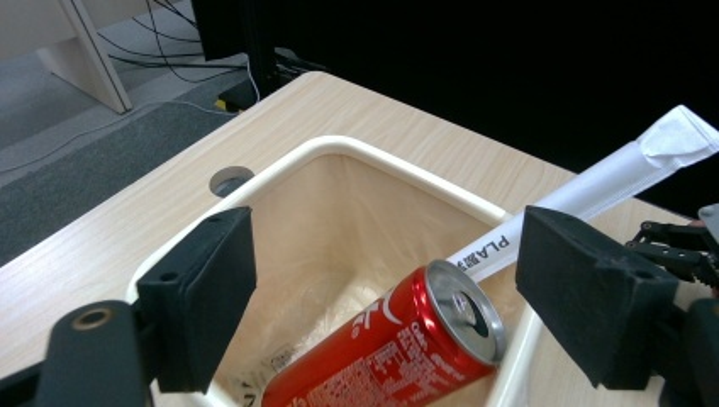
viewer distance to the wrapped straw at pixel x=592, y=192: 16.3 cm.
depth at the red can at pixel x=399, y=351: 16.2 cm.
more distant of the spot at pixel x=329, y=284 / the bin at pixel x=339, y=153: The spot at pixel x=329, y=284.
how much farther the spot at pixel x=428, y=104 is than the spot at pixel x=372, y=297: 84.7 cm.
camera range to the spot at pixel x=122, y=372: 5.0 cm.
